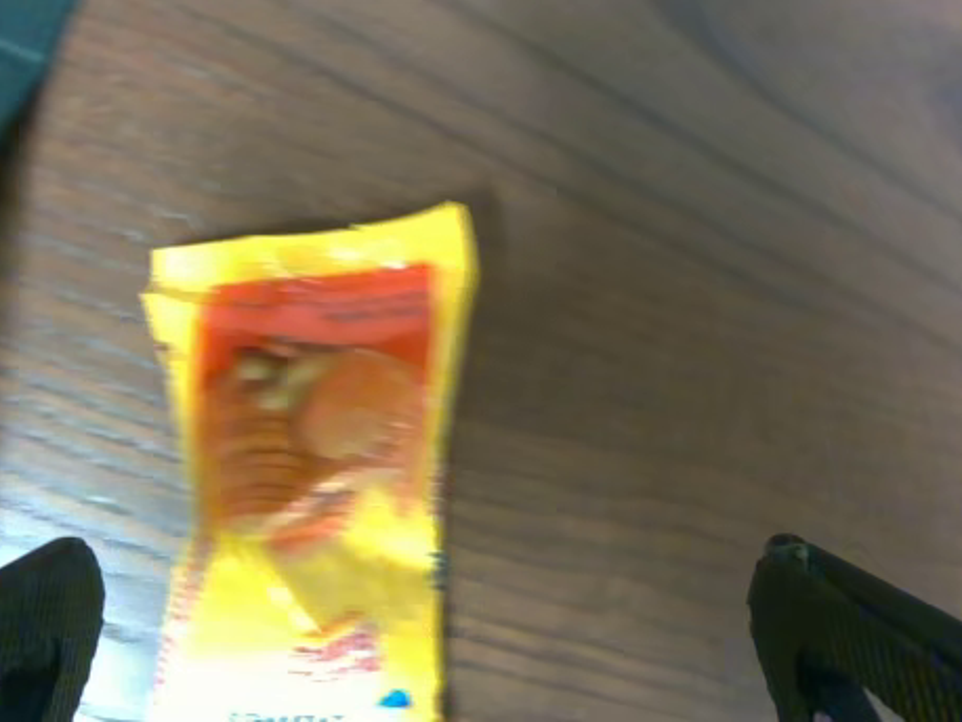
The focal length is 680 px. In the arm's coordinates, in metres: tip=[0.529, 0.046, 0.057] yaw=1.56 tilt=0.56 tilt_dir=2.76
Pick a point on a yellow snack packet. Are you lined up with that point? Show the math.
Yellow snack packet: at (307, 322)
Spot straight below the gripper: (374, 539)
Error right in the image ~ -0.013 m
Error up in the image ~ 0.042 m
Image right, in the arm's axes = (cos(yaw), sin(yaw)) = (cos(1.56), sin(1.56)) = (0.011, 1.000)
Image up, in the arm's axes = (-sin(yaw), cos(yaw)) = (-1.000, 0.011)
Move = error right * image right + error up * image up = -0.013 * (0.011, 1.000) + 0.042 * (-1.000, 0.011) = (-0.042, -0.013) m
New position = tip + move = (0.529, 0.046) + (-0.042, -0.013) = (0.487, 0.033) m
Distance to move = sqrt((-0.042)**2 + (-0.013)**2) = 0.044 m
Lined up (within 0.02 m)? 0.044 >= 0.02, so no
